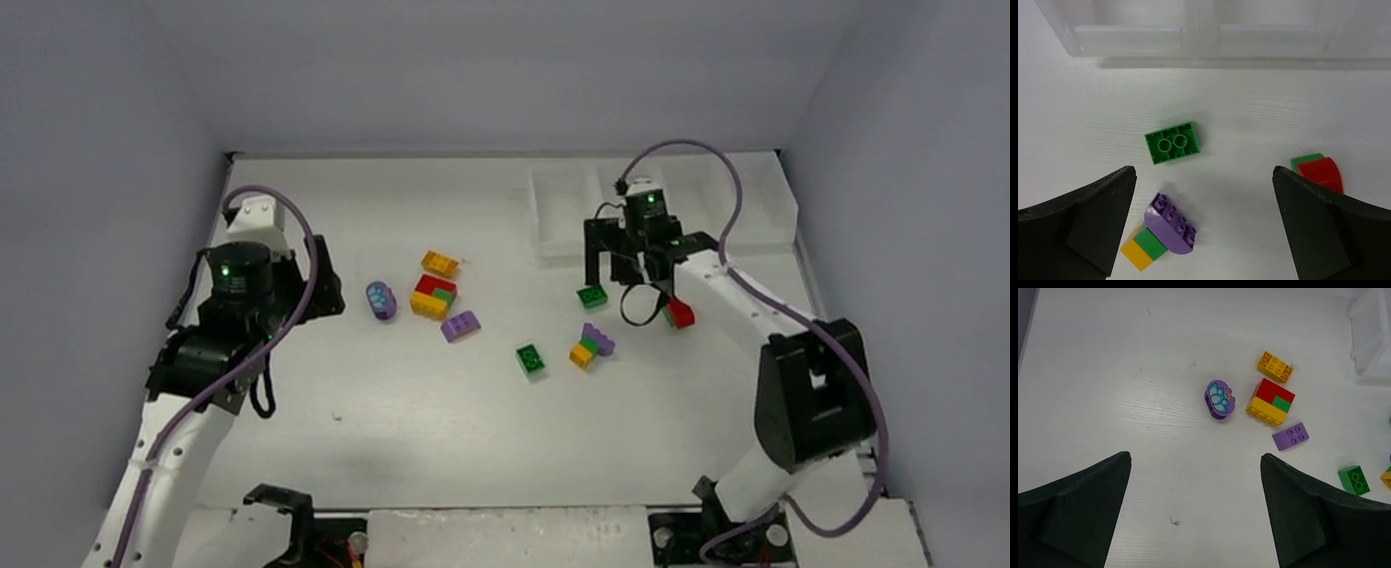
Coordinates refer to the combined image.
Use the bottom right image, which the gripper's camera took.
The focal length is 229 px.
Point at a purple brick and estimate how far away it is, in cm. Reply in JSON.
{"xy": [1291, 435], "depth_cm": 39.1}
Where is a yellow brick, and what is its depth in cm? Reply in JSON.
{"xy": [1275, 366], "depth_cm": 41.0}
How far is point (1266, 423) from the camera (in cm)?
41.1
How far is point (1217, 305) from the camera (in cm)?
43.8
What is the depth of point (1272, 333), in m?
0.443
